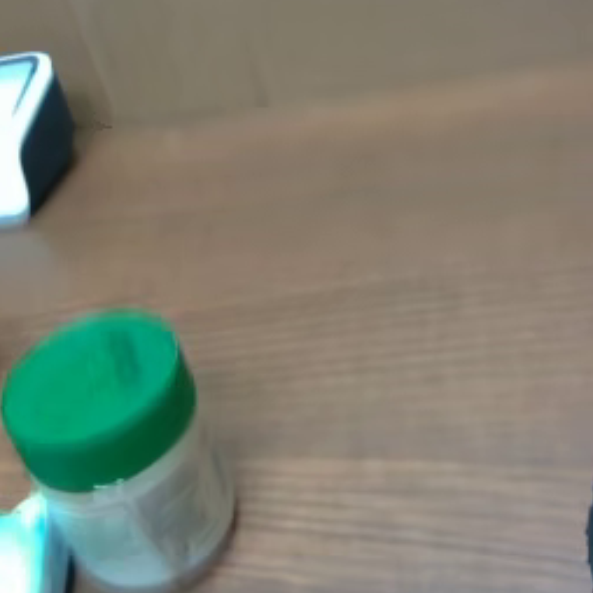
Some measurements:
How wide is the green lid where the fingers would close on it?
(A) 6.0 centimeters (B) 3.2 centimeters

A

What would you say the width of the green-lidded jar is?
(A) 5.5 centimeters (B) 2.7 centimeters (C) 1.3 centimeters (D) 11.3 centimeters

A

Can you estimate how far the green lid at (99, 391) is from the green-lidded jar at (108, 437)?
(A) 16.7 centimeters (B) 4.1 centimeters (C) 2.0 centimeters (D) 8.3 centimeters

C

